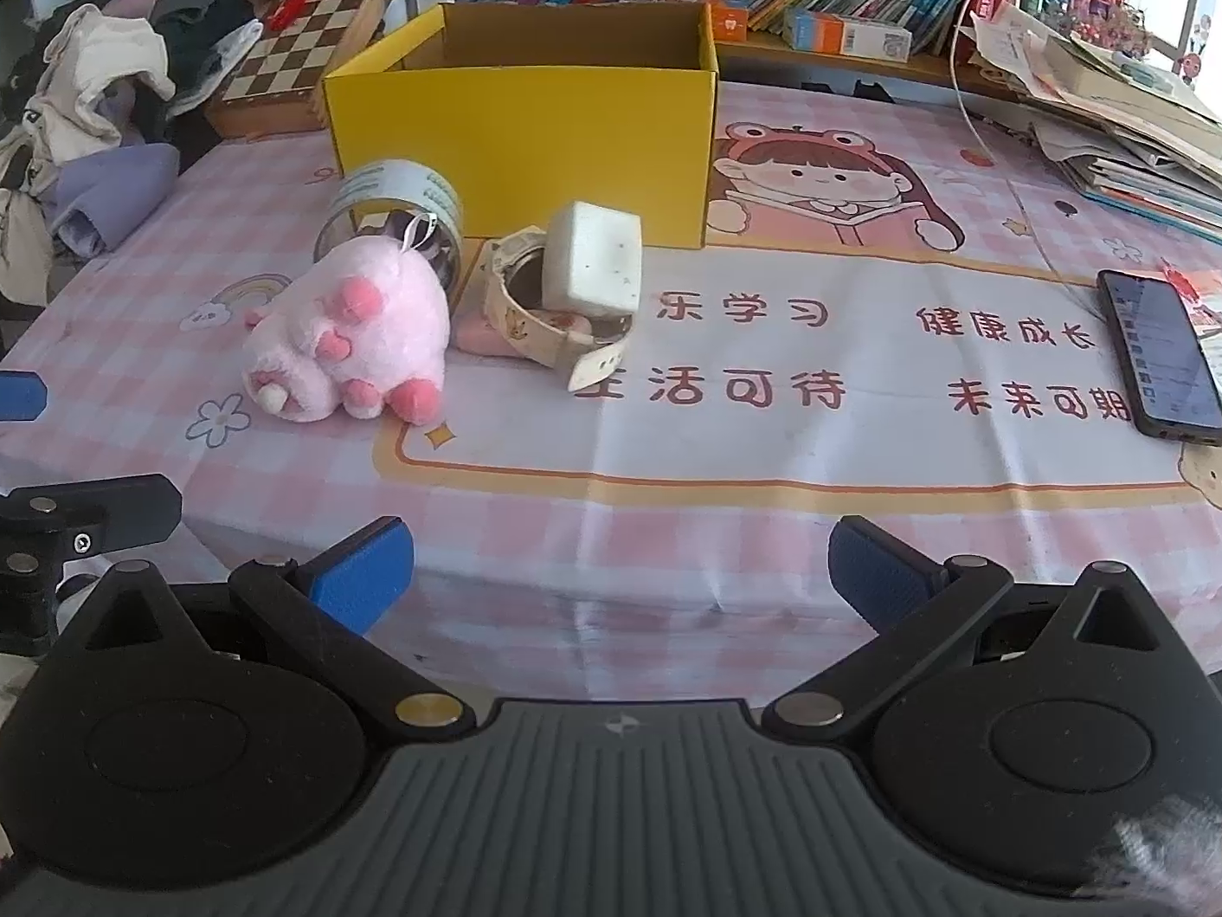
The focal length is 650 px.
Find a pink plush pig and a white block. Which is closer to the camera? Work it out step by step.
Pink plush pig: at (358, 333), depth ≈ 26.2 cm
White block: at (594, 243), depth ≈ 31.2 cm
Depths: 26.2 < 31.2
Closer: pink plush pig
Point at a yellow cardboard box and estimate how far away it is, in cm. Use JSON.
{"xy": [536, 110], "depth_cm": 34.7}
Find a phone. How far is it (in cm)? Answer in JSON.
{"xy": [1170, 384], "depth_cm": 29.7}
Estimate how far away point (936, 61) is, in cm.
65.6
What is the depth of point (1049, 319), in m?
0.363
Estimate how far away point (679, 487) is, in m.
0.272
